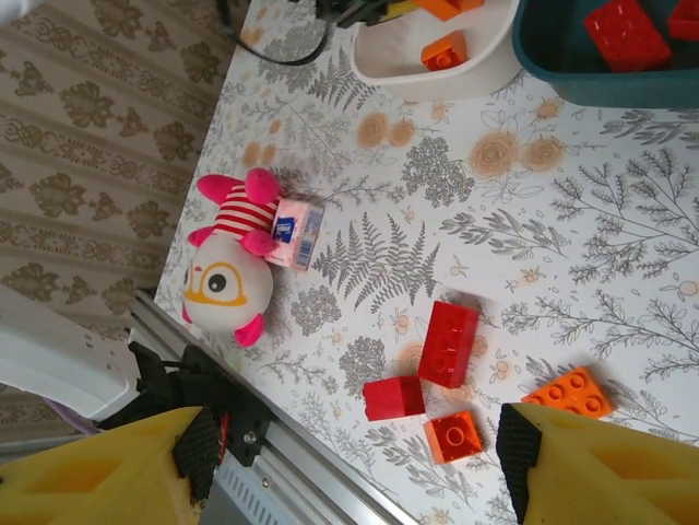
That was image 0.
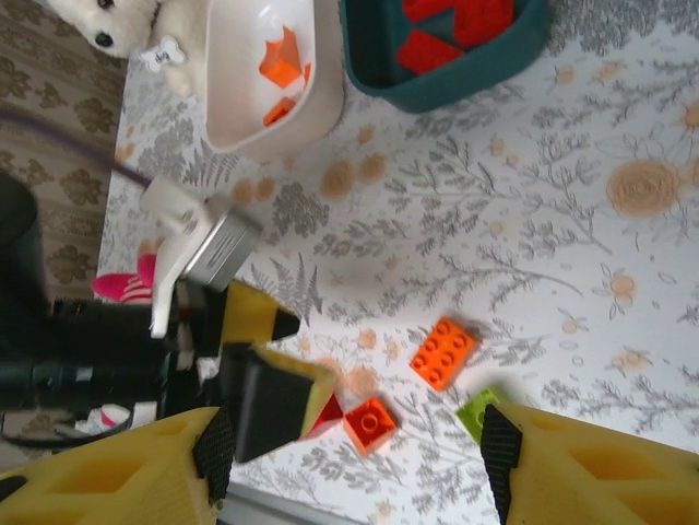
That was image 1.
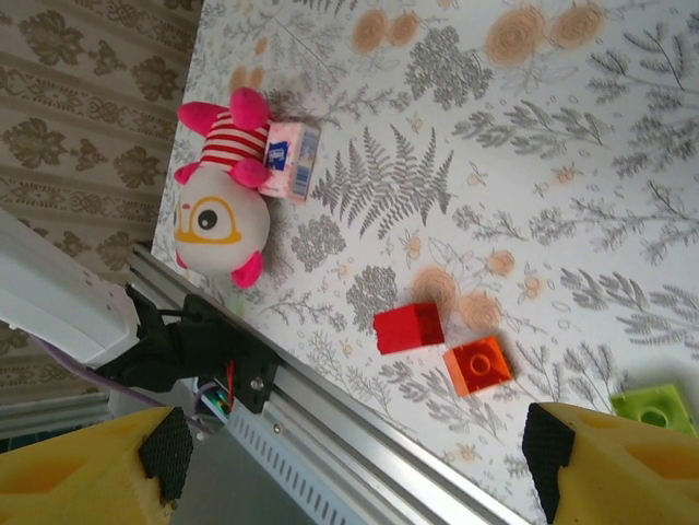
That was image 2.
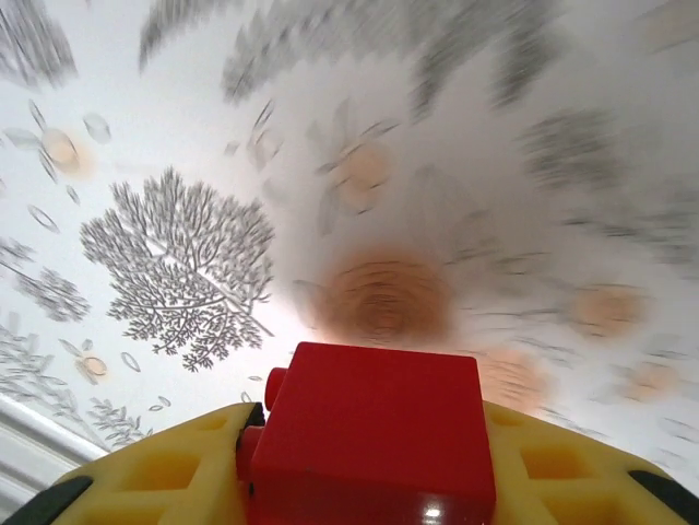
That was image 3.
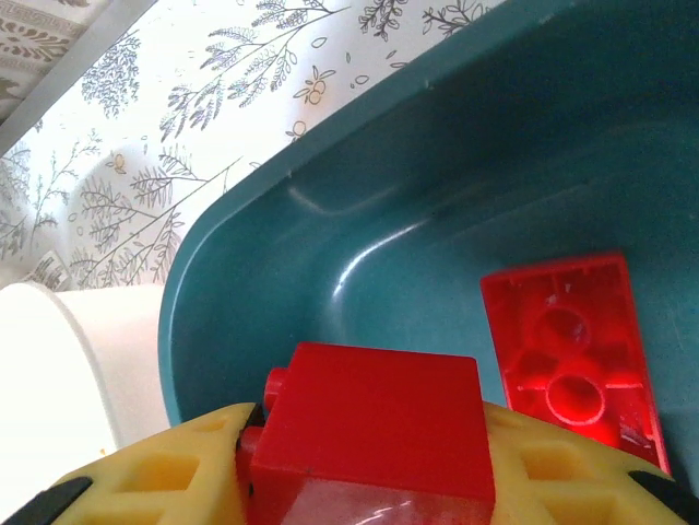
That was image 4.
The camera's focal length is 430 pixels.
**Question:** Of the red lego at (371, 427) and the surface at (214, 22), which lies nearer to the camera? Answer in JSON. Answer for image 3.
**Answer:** {"result": "red lego at (371, 427)"}

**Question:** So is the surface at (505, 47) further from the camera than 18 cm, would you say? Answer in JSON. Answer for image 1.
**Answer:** {"result": true}

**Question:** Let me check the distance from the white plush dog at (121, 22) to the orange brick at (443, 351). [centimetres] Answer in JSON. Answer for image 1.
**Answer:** {"result_cm": 48.3}

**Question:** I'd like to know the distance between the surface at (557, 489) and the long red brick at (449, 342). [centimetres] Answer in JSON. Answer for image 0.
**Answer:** {"result_cm": 27.0}

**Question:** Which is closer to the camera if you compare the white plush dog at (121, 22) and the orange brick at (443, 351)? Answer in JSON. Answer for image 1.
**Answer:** {"result": "orange brick"}

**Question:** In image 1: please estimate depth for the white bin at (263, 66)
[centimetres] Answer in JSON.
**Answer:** {"result_cm": 48.7}

